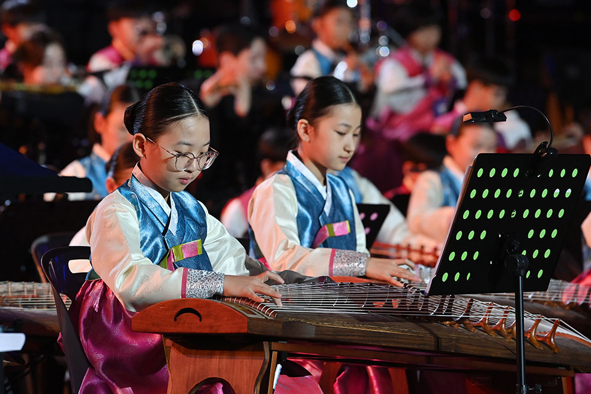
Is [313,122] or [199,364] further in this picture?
[313,122]

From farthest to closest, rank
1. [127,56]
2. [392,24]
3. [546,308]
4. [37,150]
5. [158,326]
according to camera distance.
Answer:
[392,24] > [127,56] > [37,150] > [546,308] > [158,326]

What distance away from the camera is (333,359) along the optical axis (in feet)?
16.4

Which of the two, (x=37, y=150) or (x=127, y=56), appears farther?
(x=127, y=56)

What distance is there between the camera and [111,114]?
28.4 feet

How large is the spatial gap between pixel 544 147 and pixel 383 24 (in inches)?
447

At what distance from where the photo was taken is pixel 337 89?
6.25 metres

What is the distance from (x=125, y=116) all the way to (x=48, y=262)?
1.71 feet

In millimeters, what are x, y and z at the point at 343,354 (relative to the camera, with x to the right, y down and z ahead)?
(127, 420, 4375)

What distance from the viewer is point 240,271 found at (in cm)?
520

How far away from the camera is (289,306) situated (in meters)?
4.13

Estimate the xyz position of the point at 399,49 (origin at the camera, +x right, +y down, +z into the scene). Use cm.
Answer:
(91, -129, 1438)

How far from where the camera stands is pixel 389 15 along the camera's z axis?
16453 mm

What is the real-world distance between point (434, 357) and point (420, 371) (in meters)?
0.89

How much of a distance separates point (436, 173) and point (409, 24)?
4.24m

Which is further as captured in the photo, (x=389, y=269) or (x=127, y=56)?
(x=127, y=56)

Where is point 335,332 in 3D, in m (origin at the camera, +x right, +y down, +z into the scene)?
(0.09, 0.32, 3.86)

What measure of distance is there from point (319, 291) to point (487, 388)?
29.7 inches

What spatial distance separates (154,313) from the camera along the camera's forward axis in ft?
12.7

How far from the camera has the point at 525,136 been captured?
541 inches

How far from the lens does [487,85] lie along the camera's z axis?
13195 millimetres

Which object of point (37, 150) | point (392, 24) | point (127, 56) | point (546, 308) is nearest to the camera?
point (546, 308)

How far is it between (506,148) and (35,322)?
27.1ft
